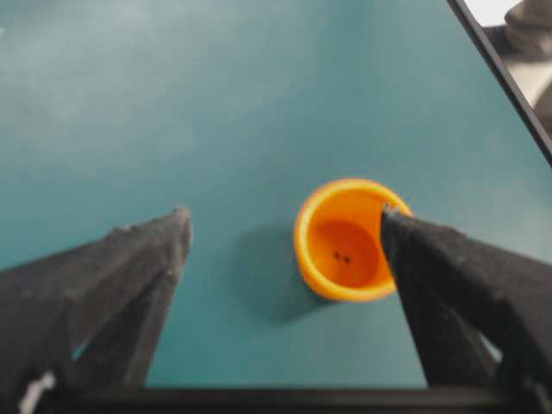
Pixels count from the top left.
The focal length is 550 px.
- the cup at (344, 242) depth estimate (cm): 31.5
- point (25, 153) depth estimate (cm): 34.9
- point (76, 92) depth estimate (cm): 36.5
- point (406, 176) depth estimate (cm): 34.8
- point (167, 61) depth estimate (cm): 37.3
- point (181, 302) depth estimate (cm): 31.5
